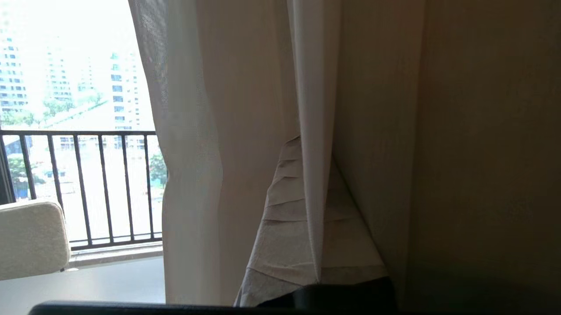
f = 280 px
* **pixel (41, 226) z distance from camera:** 1.38 m
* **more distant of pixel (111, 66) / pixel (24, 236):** pixel (111, 66)
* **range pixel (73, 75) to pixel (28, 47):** 0.22 m
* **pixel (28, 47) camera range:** 1.47 m
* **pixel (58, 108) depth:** 1.59 m
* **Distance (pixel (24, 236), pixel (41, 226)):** 0.07 m
